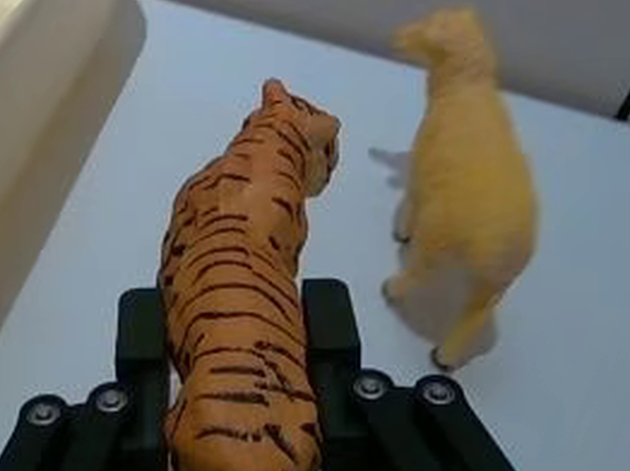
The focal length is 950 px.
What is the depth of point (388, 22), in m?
0.38
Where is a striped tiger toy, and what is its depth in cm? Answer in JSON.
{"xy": [239, 323], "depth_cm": 15.2}
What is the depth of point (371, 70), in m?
0.36
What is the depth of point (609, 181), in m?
0.34
